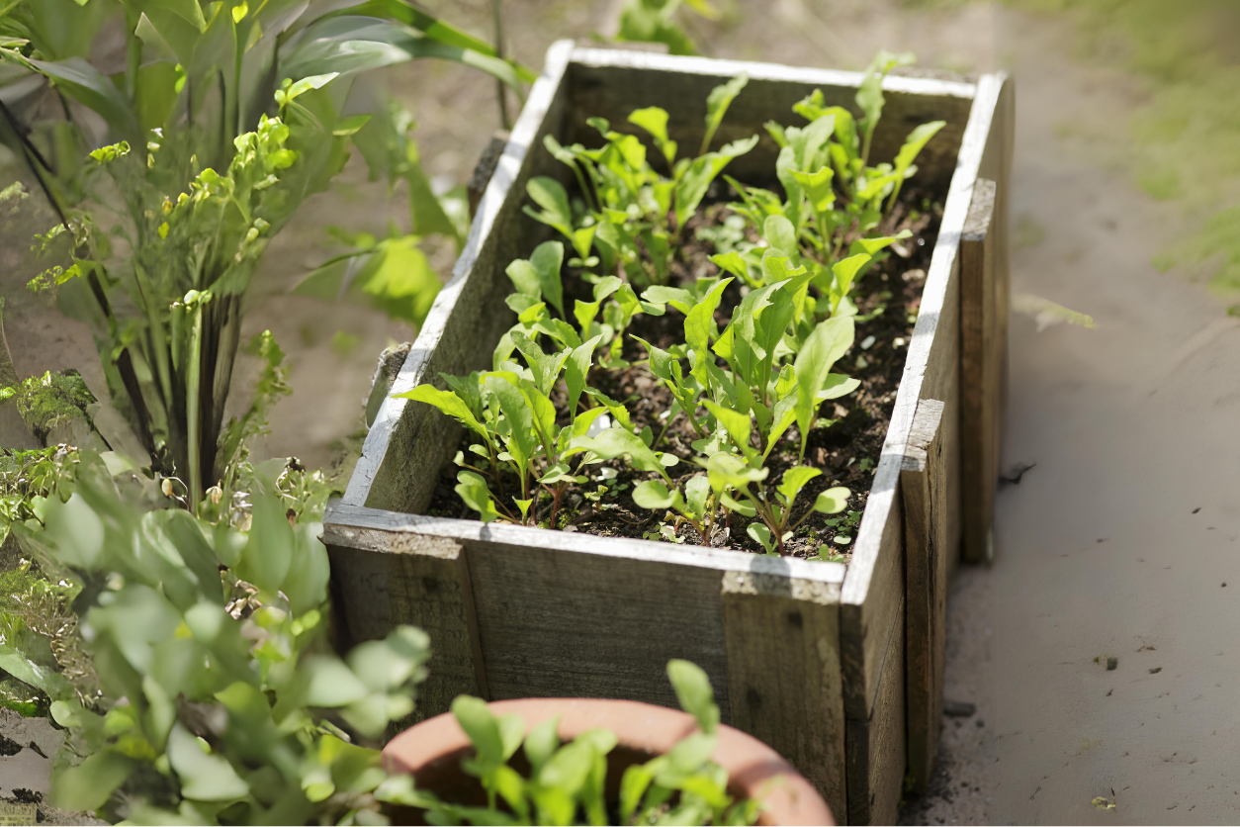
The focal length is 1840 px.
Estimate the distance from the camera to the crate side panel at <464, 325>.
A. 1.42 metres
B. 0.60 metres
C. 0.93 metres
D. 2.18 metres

A

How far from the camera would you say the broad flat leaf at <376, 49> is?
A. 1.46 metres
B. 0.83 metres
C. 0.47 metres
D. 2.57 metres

A

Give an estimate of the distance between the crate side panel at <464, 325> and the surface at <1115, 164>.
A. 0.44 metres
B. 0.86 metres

B

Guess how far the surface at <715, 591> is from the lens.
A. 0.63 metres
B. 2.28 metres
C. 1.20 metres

C

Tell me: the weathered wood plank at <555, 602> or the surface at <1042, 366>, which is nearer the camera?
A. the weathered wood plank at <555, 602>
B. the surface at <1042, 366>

A

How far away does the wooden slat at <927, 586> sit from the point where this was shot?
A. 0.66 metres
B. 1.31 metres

B

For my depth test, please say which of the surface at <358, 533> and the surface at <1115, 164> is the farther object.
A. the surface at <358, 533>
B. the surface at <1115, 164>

B

